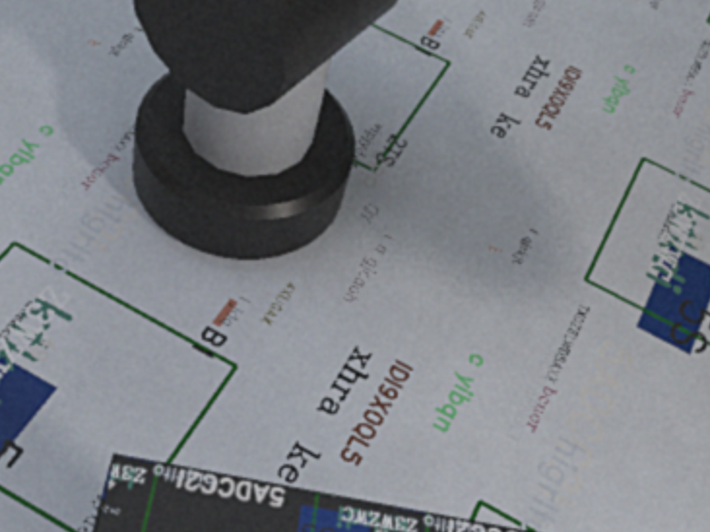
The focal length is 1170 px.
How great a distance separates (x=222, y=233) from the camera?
1.536ft

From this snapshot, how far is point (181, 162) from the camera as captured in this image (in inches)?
18.34

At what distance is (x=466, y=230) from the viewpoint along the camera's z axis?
519 millimetres

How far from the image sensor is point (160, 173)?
0.46 m

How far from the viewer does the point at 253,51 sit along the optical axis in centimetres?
39.2

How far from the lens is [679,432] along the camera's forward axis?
0.48m
